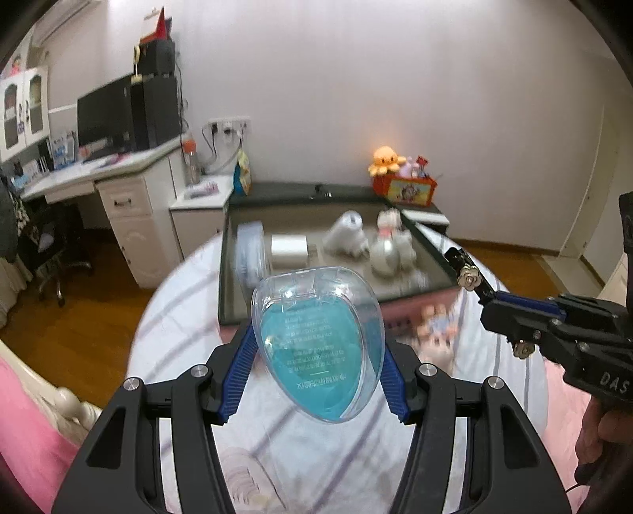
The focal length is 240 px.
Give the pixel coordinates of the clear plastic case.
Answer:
(319, 344)

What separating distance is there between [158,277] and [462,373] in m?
1.366

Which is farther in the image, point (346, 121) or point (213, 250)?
point (346, 121)

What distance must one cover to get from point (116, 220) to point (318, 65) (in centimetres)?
127.7

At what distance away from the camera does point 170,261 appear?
1.113 meters

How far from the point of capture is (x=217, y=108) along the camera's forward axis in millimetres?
1084

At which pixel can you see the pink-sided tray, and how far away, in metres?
[400, 312], 0.247 metres

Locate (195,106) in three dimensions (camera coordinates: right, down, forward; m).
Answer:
(-0.646, -0.861, 1.058)

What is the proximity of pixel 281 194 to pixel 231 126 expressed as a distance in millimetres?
494

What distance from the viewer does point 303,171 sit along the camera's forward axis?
1353 mm

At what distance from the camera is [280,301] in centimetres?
10.4

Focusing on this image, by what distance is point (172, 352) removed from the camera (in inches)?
8.53

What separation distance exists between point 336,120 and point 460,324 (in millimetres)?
1241

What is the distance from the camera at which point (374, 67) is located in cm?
96.9

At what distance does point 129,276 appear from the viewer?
48.37 inches

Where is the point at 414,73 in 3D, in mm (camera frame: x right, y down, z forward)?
(578, -1044, 969)

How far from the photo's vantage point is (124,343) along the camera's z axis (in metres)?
0.889

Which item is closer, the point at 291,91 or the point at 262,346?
the point at 262,346

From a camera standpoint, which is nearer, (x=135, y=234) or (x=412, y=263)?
(x=412, y=263)
